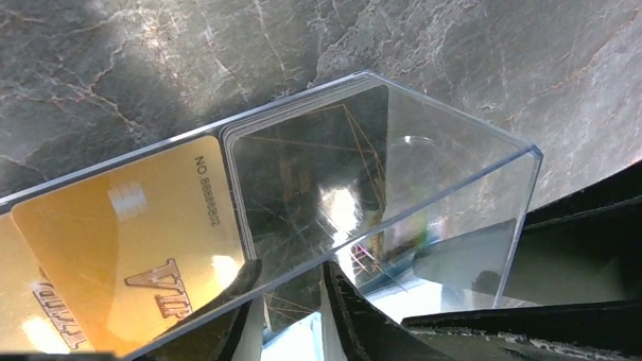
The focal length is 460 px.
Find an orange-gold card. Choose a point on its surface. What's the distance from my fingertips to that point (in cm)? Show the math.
Where the fingertips would meet: pixel (292, 271), depth ≈ 14.9 cm
Orange-gold card: pixel (133, 238), depth ≈ 12.7 cm
Forward = object depth - fingertip depth = 12.7 - 14.9 = -2.2 cm
Right of the fingertips ≈ -4.4 cm
Down from the fingertips ≈ -1.2 cm
Total distance = √(forward² + right² + down²) = √((-2.2)² + (-4.4)² + (-1.2)²) = 5.1 cm
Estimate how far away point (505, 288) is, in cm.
16.5
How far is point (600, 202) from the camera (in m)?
0.13
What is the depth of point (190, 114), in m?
0.12
